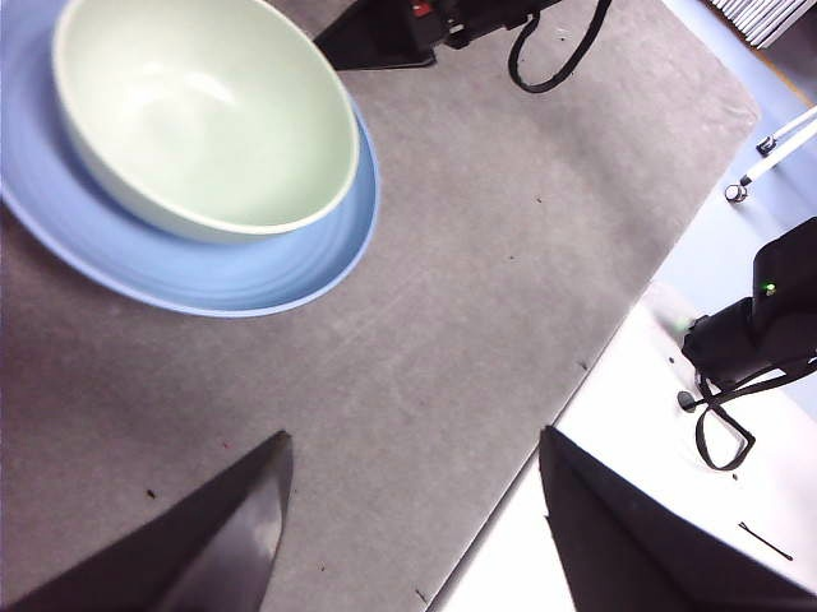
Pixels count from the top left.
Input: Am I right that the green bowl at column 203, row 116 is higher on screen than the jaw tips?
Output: yes
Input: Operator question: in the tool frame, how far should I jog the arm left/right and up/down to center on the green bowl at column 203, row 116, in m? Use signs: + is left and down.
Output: (+0.126, -0.056)
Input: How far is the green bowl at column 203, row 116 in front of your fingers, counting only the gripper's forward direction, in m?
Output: 0.251
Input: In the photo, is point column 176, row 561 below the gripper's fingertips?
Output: yes
